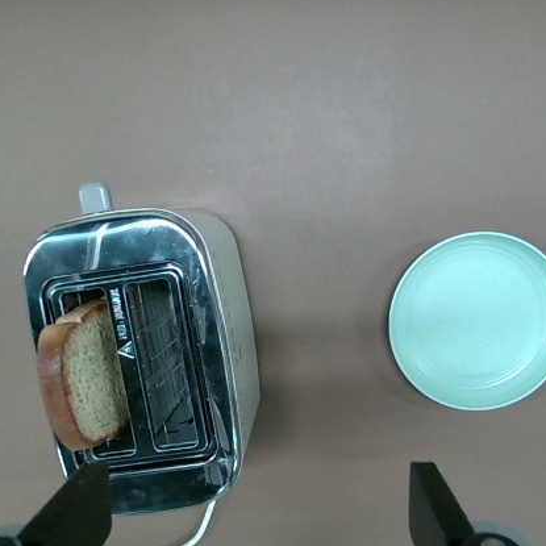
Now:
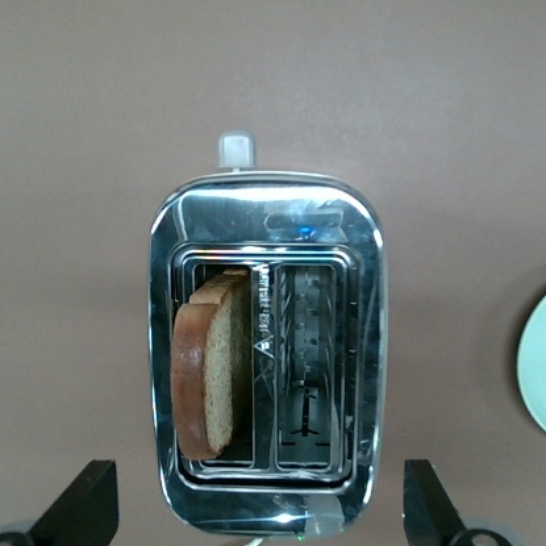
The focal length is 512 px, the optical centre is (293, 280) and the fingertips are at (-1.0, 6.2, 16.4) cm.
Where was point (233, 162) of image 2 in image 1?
[92, 208]
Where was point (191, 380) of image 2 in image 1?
[53, 382]
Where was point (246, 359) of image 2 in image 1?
[117, 364]
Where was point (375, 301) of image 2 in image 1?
[205, 301]
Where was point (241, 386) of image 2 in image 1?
[119, 387]
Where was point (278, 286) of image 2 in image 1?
[129, 301]
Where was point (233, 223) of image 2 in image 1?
[83, 256]
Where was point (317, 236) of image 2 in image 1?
[149, 256]
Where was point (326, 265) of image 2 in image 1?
[162, 278]
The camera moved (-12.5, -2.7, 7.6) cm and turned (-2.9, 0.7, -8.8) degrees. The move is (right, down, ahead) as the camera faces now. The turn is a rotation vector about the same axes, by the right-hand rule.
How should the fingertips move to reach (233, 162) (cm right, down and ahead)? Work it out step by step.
Same point in image 1: (92, 208)
Lens distortion: small
Corrected for the turn = (92, 208) rotated by (2.9, -0.7, 8.8) degrees = (98, 150)
Shift in x = 98 - 233 = -135 px
Pixels from centre = 98 - 293 = -195 px
Depth = (focal length * move right - pixels from centre * move ahead) / shift = (512 * (-12.5) - (-195) * 7.6) / (-135) = (-6400 - (-1482)) / (-135) = -4918 / (-135) = 36.4 cm
Right of the camera = (x - centre x) * depth / focal length = (233 - 293) * 36.4 / 512 = -4.3 cm
Down from the camera = (y - centre y) * depth / focal length = (162 - 280) * 36.4 / 512 = -8.4 cm
Offset = (right, down, depth) - fingertips = (-4.3, -8.4, 36.4) - (-1.0, 6.2, 16.4) = (-3.3, -14.6, 20.0) cm
Between the fingers? no
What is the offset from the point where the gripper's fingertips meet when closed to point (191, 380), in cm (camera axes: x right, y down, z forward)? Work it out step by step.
Same point in image 1: (53, 382)
Lens distortion: small
Corrected for the turn = (53, 382) rotated by (2.9, -0.7, 8.8) degrees = (36, 318)
Shift in x = 36 - 191 = -155 px
Pixels from centre = 36 - 293 = -257 px
Depth = (focal length * move right - pixels from centre * move ahead) / shift = (512 * (-12.5) - (-257) * 7.6) / (-155) = (-6400 - (-1953.2)) / (-155) = -4446.8 / (-155) = 28.7 cm
Right of the camera = (x - centre x) * depth / focal length = (191 - 293) * 28.7 / 512 = -5.7 cm
Down from the camera = (y - centre y) * depth / focal length = (380 - 280) * 28.7 / 512 = 5.6 cm
Offset = (right, down, depth) - fingertips = (-5.7, 5.6, 28.7) - (-1.0, 6.2, 16.4) = (-4.7, -0.6, 12.3) cm
Between the fingers? no
